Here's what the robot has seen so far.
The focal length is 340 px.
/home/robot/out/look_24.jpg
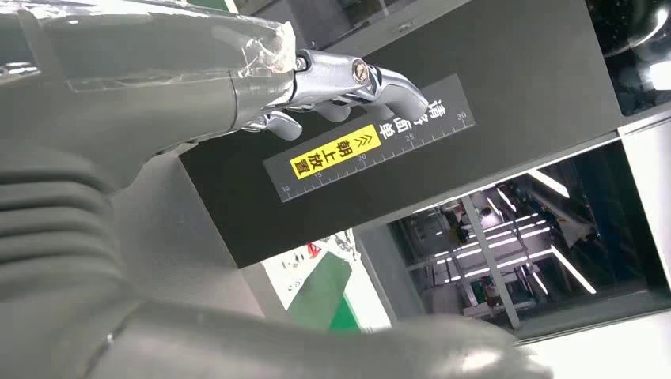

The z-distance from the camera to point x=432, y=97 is 0.295 m.
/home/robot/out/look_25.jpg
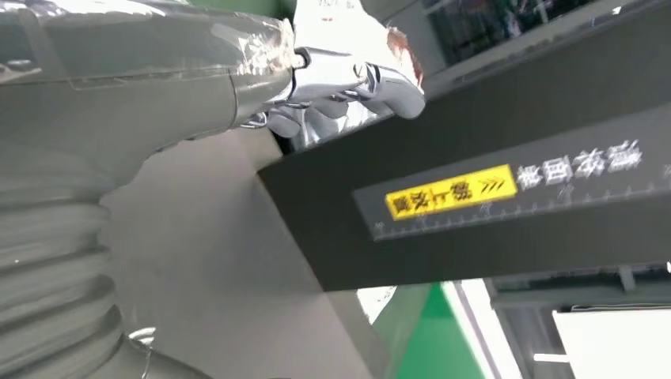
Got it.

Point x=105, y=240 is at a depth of 0.206 m.
